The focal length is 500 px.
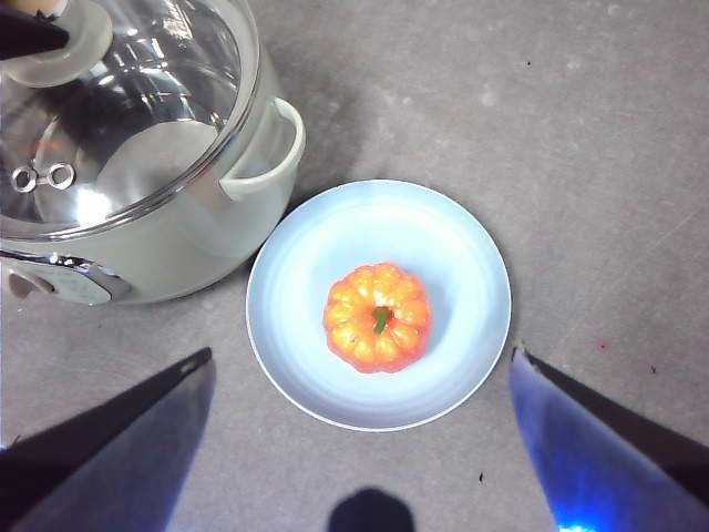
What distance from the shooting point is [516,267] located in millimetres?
403

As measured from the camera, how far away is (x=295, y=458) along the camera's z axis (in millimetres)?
363

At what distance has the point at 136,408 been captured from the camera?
0.094m

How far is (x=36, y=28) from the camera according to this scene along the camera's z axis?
276mm

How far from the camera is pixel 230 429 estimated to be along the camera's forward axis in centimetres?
37.5

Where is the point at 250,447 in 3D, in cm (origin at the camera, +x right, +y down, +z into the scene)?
(-8.3, 13.5, 36.9)

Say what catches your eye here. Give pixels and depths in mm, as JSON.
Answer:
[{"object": "plate", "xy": [442, 254], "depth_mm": 407}]

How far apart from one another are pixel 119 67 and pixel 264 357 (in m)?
0.269

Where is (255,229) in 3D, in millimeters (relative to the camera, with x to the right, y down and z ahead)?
(-81, -26, 375)

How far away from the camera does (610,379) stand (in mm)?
366

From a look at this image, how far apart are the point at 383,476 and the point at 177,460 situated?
27.4 cm

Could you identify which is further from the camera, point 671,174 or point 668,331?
point 671,174

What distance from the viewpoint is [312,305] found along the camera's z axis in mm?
401

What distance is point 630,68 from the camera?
1.521 ft

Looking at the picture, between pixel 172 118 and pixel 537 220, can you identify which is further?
pixel 172 118

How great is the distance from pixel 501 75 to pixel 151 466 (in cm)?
46.7

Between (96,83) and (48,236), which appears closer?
(48,236)

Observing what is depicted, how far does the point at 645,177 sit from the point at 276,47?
1.205 feet
